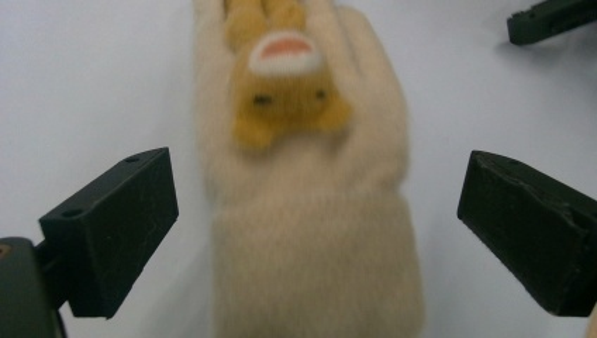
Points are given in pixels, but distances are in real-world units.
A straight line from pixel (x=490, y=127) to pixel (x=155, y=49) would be 195 millimeters long.
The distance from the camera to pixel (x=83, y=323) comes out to 114 millimeters.
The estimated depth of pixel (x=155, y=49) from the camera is 174 millimeters.
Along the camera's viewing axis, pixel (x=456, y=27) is 196 millimeters out.
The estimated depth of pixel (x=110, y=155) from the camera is 149 millimeters.
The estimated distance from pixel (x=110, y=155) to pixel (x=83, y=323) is 74 millimeters.
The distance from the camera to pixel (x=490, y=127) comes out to 171 millimeters.
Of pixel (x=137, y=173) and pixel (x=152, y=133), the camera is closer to pixel (x=137, y=173).
